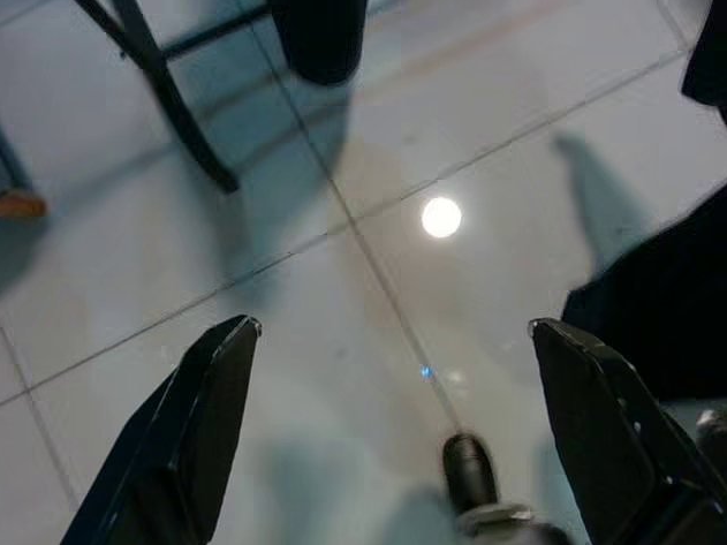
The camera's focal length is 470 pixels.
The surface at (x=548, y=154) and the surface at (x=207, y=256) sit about 58.7 cm from each other.
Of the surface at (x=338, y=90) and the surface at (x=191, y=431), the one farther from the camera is the surface at (x=338, y=90).
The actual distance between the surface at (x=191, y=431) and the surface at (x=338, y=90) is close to 80.7 cm.
